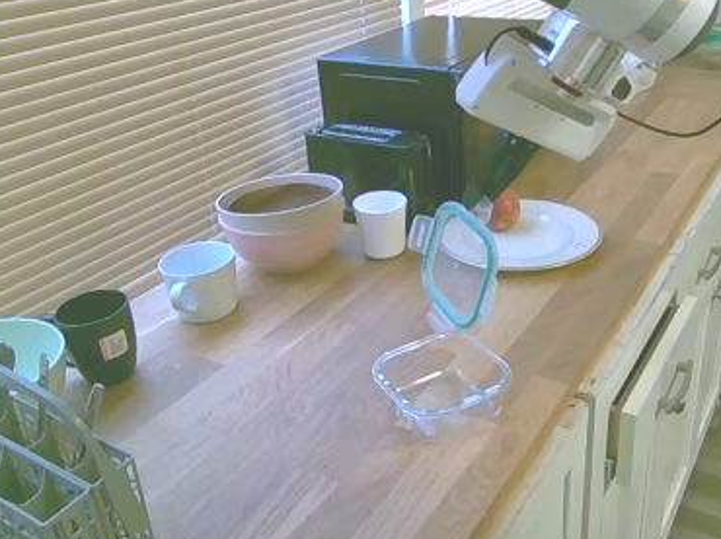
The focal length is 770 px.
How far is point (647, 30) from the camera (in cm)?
65.6
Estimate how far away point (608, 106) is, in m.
0.82
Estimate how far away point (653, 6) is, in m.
0.64
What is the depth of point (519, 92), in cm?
76.3
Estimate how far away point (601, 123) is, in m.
0.84
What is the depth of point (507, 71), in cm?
73.9
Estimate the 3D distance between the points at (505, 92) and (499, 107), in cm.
1.7
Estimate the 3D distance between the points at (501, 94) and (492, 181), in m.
0.11
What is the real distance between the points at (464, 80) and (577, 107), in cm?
14.0
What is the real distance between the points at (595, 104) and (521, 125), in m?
0.09
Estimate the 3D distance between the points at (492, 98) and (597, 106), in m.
0.14
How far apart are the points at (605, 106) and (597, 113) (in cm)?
1.7
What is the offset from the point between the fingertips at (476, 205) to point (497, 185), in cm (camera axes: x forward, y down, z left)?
-1.8, -2.0, -2.2
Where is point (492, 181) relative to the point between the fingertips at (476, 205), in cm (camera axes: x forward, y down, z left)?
-2.6, -2.4, -1.5
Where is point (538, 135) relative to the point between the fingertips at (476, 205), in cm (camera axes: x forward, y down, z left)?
-4.5, -7.1, -6.3
